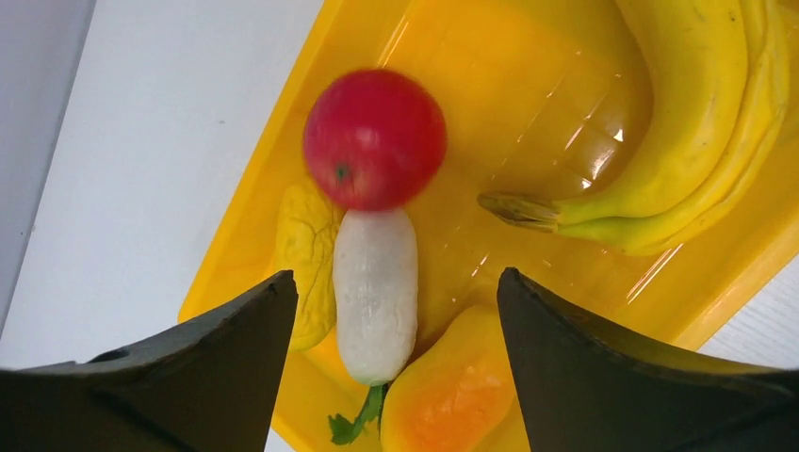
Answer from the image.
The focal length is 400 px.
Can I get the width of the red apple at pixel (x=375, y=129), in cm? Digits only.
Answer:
7.9
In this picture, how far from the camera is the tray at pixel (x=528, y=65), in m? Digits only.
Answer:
0.240
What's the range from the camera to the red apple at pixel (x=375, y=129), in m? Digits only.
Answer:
0.205
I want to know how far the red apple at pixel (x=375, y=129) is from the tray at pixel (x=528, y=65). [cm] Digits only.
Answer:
10.7
